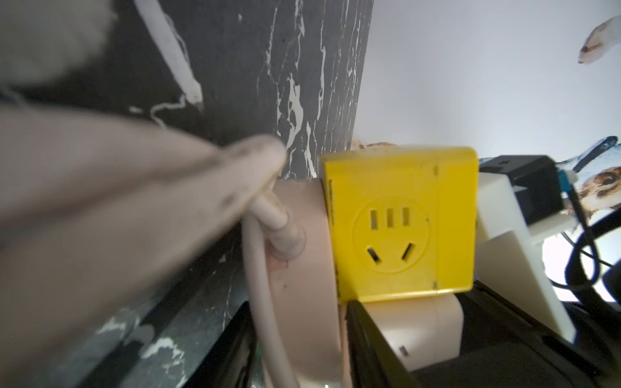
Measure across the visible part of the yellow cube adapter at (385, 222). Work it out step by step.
Physical size ≈ 5.5 cm
Opposite edges: (330, 229), (476, 213)
Size in the image = sqrt((476 - 330)^2 + (229 - 213)^2) = 147 px
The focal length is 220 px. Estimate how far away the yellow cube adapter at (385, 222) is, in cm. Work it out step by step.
Depth = focal length * physical size / size in the image = 220 * 5.5 / 147 = 8.2 cm
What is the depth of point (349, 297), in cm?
8.3
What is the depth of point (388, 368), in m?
0.062
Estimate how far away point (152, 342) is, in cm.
7.3
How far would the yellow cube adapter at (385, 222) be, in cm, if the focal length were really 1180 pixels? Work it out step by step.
Depth = focal length * physical size / size in the image = 1180 * 5.5 / 147 = 44.1 cm
